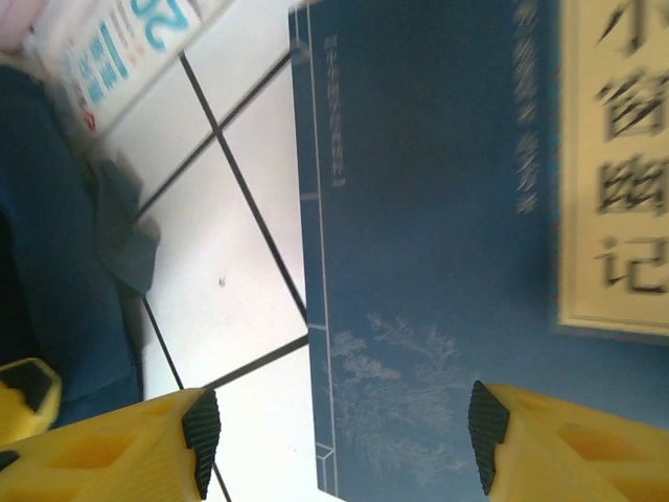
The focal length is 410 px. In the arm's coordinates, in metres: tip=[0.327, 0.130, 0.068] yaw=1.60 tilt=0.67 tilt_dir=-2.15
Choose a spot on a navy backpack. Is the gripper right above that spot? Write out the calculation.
Navy backpack: at (51, 230)
Going straight down, the gripper lands at: (425, 346)
Offset right in the image: about -0.170 m
Offset up in the image: about 0.039 m
Image right, in the arm's axes = (cos(yaw), sin(yaw)) = (cos(1.60), sin(1.60)) = (-0.029, 1.000)
Image up, in the arm's axes = (-sin(yaw), cos(yaw)) = (-1.000, -0.029)
Move = offset right * image right + offset up * image up = -0.170 * (-0.029, 1.000) + 0.039 * (-1.000, -0.029) = (-0.034, -0.171) m
Target = tip + move = (0.327, 0.130) + (-0.034, -0.171) = (0.293, -0.041) m
Distance to move = sqrt((-0.034)^2 + (-0.171)^2) = 0.174 m
Lined up (within 0.02 m)? 0.174 >= 0.02, so no
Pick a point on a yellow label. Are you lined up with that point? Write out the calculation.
Yellow label: at (615, 230)
Going straight down, the gripper lands at: (425, 346)
Offset right in the image: about 0.050 m
Offset up in the image: about 0.038 m
Image right, in the arm's axes = (cos(yaw), sin(yaw)) = (cos(1.60), sin(1.60)) = (-0.029, 1.000)
Image up, in the arm's axes = (-sin(yaw), cos(yaw)) = (-1.000, -0.029)
Move = offset right * image right + offset up * image up = 0.050 * (-0.029, 1.000) + 0.038 * (-1.000, -0.029) = (-0.039, 0.049) m
Target = tip + move = (0.327, 0.130) + (-0.039, 0.049) = (0.288, 0.179) m
Distance to move = sqrt((-0.039)^2 + 0.049^2) = 0.063 m
Lined up (within 0.02 m)? 0.063 >= 0.02, so no
